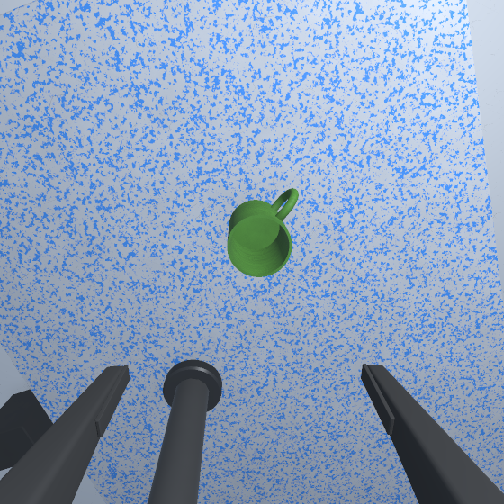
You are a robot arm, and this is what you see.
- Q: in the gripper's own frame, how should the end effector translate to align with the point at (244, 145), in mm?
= 2 left and 81 up
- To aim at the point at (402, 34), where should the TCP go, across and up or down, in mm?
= 186 right and 206 up
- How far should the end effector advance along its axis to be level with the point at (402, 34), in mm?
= 349
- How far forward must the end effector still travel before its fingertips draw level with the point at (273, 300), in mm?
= 343
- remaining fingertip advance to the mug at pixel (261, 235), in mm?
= 339
